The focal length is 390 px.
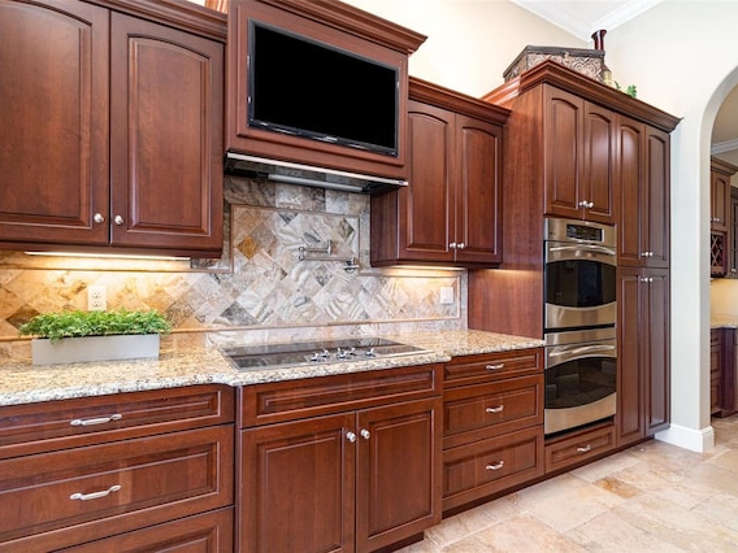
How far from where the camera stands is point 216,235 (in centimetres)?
176

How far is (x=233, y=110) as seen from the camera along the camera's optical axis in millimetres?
1689

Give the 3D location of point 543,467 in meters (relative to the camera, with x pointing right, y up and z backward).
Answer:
(1.07, -1.17, -2.41)

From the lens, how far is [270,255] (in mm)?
2231

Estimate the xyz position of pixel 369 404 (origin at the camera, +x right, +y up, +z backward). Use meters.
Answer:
(0.00, -0.55, -1.68)

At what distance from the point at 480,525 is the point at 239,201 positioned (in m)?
2.17

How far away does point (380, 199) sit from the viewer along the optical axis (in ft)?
8.07

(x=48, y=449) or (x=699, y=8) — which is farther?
(x=699, y=8)

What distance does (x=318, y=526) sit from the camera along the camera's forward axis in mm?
1571

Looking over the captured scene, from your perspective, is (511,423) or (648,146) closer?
(511,423)

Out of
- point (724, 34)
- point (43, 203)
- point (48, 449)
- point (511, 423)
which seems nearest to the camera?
point (48, 449)

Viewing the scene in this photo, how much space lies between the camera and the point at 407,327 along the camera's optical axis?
8.90 ft

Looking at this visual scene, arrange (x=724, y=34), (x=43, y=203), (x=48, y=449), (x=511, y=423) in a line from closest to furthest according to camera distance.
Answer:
(x=48, y=449) → (x=43, y=203) → (x=511, y=423) → (x=724, y=34)

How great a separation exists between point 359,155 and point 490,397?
4.95ft

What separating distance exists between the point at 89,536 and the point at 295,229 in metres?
1.63

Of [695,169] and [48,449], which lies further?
[695,169]

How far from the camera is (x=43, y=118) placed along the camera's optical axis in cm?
143

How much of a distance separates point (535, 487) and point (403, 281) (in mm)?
1538

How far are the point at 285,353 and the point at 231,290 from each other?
20.3 inches

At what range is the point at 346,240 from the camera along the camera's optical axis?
2.48m

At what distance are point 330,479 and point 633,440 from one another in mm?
2543

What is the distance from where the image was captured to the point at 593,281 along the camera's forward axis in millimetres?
2652

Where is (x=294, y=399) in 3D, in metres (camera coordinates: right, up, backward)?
(-0.30, -0.48, -1.52)
